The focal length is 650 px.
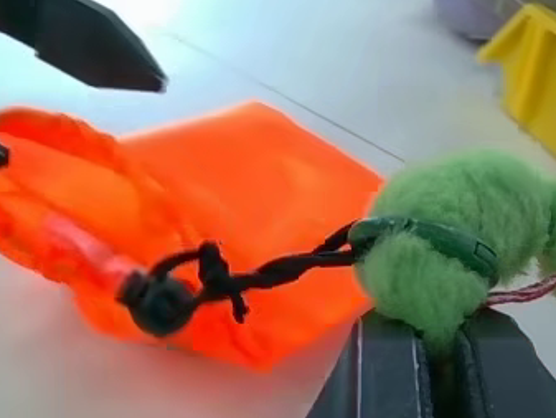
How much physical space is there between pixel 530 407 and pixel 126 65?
8.80 inches

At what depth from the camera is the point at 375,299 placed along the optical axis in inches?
3.32

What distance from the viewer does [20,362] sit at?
0.801 ft

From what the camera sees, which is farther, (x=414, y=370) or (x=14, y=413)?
(x=14, y=413)

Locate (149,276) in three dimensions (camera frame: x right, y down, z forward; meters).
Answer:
(-0.036, 0.019, 0.189)

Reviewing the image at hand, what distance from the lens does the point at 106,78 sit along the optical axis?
264 mm

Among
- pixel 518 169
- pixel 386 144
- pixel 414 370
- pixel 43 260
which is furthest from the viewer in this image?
pixel 386 144

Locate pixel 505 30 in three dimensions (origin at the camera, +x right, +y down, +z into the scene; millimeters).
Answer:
(145, -114, 410)

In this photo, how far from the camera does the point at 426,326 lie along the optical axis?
3.13 inches

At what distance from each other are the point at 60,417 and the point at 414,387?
186 mm

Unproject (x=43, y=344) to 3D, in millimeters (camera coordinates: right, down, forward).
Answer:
(-86, 51, 251)

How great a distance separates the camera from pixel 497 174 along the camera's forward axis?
0.094 m

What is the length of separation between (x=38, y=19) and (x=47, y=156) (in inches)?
2.11

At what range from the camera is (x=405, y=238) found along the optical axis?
0.083 metres

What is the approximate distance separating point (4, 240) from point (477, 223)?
17.3 centimetres

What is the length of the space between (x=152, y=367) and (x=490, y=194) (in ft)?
0.584

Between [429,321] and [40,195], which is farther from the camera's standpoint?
[40,195]

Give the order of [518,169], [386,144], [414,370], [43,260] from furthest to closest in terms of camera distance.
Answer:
1. [386,144]
2. [43,260]
3. [518,169]
4. [414,370]

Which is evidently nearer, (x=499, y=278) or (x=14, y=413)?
(x=499, y=278)

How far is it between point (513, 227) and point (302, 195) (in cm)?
19.6

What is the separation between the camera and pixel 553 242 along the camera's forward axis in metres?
0.102

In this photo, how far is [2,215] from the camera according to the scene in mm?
217

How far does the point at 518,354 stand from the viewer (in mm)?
73
